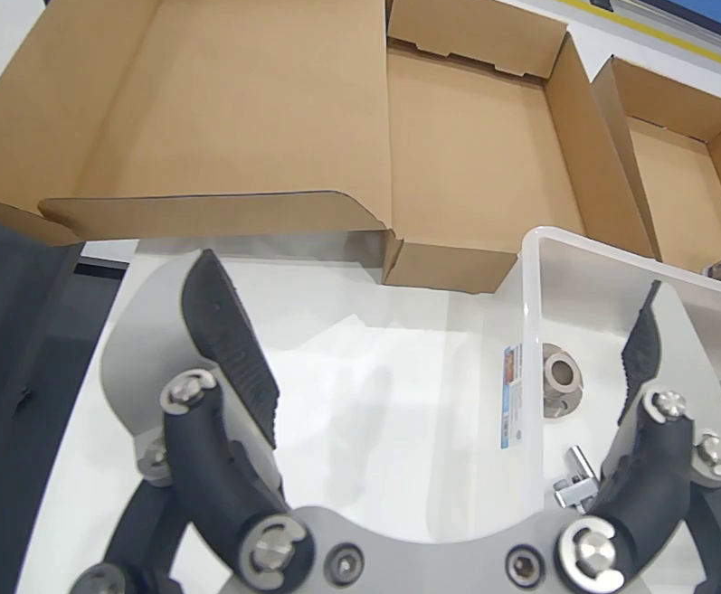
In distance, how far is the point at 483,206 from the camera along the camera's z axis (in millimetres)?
387

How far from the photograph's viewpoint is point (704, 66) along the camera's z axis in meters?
1.773

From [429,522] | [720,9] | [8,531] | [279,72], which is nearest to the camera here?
[429,522]

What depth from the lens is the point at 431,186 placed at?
38.7 centimetres

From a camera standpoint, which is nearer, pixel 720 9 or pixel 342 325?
pixel 342 325

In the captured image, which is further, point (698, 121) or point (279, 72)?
point (698, 121)

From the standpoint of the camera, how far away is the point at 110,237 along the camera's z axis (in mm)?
293

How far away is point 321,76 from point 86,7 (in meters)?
0.194

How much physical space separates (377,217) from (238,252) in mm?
117

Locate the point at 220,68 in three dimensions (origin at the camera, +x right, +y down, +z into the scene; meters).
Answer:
(-0.117, -0.190, 0.360)

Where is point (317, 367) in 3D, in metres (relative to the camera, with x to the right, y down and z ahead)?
(-0.029, 0.049, 0.309)

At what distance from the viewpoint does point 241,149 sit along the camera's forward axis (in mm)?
319

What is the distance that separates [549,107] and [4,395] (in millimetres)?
660

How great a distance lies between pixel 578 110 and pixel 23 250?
0.635 metres

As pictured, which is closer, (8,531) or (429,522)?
(429,522)

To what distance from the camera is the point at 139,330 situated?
0.311 feet

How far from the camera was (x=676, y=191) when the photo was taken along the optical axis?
445mm

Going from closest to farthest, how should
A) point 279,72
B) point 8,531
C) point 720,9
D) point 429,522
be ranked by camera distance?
point 429,522 < point 279,72 < point 8,531 < point 720,9

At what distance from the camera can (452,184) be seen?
1.285 ft

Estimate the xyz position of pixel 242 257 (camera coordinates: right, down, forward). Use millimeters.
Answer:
(-87, -30, 334)

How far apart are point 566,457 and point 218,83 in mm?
398

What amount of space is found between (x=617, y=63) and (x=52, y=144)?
0.536m

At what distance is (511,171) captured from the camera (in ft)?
1.347
